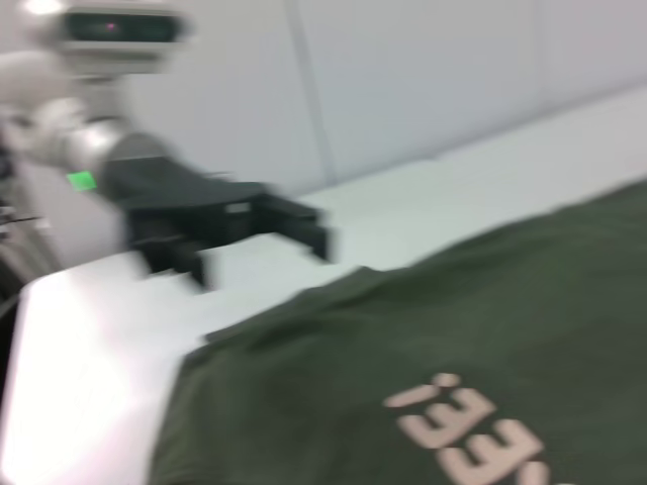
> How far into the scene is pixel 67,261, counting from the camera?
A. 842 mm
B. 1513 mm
A.
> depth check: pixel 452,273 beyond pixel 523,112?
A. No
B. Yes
A.
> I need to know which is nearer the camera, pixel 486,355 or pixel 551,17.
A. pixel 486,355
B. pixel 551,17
A.
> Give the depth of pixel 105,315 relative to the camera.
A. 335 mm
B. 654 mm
B.
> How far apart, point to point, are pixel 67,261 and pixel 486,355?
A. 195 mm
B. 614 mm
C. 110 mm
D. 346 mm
B.
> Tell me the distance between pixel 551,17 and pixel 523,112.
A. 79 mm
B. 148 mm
B.
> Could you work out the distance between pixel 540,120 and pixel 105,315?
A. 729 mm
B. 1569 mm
A.
